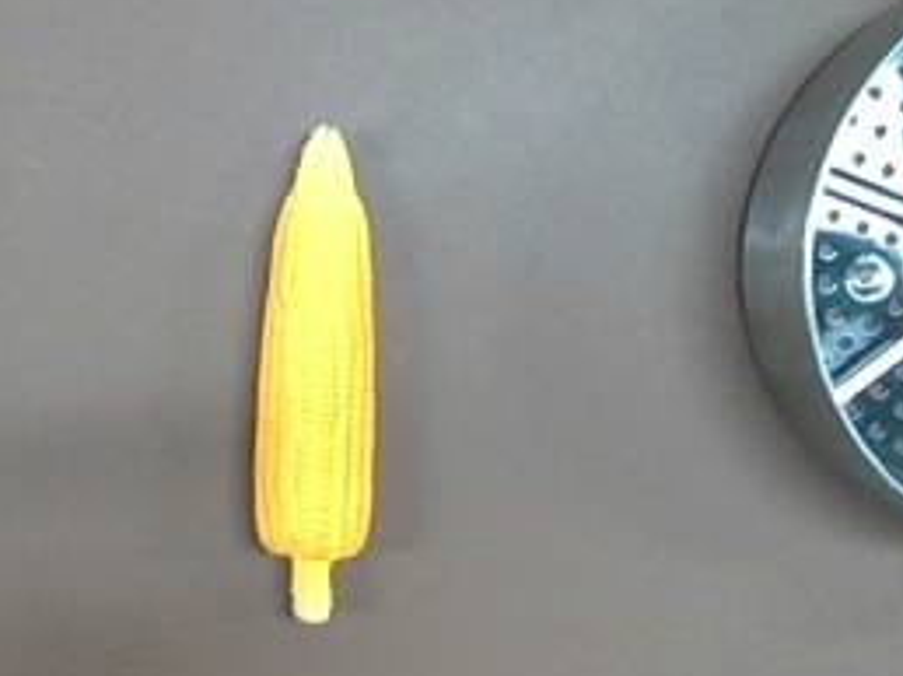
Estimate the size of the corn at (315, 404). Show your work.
True span ≈ 20.8 cm
Opposite edges: (315, 131), (315, 621)
Apparent span = 621 - 131 = 490 px
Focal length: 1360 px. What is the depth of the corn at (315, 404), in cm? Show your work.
Depth = focal length · true span / apparent span = 1360 · 20.8 / 490 = 57.7 cm
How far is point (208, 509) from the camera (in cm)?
61.1
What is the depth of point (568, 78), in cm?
57.3
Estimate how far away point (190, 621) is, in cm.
62.0
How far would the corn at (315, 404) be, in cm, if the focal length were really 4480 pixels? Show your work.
Depth = focal length · true span / apparent span = 4480 · 20.8 / 490 = 190.2 cm
